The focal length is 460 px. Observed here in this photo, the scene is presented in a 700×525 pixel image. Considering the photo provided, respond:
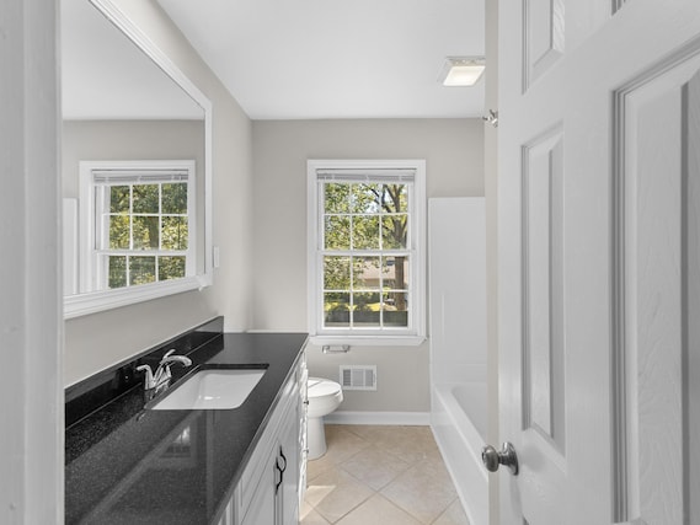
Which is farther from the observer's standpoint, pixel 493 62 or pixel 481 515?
pixel 481 515

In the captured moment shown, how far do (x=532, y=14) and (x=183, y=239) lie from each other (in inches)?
71.5

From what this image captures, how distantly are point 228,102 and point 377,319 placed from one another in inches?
79.4

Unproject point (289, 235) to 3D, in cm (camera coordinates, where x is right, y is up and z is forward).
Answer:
(-50, 22, 378)

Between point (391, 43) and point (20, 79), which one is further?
point (391, 43)

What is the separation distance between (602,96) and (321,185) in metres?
3.26

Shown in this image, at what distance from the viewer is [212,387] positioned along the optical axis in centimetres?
201

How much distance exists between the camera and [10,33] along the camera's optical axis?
0.30 m

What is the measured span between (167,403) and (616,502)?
4.95 ft

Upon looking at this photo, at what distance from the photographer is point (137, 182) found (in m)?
1.80

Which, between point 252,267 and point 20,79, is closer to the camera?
point 20,79

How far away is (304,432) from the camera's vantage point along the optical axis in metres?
2.55

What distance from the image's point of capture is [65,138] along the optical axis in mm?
1407

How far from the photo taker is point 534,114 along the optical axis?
0.87m

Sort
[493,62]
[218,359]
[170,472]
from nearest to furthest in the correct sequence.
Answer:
1. [170,472]
2. [493,62]
3. [218,359]

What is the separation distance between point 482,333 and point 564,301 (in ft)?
9.79

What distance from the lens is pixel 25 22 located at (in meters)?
0.32

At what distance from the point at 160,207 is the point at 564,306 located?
174 centimetres

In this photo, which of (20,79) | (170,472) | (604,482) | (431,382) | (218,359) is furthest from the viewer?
(431,382)

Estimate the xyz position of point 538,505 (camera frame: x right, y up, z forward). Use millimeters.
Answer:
(341, -442, 837)

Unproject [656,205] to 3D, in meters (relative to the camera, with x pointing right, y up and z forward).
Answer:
(0.36, 0.07, 0.54)

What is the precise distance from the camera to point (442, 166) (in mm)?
3745

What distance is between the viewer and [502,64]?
106 centimetres
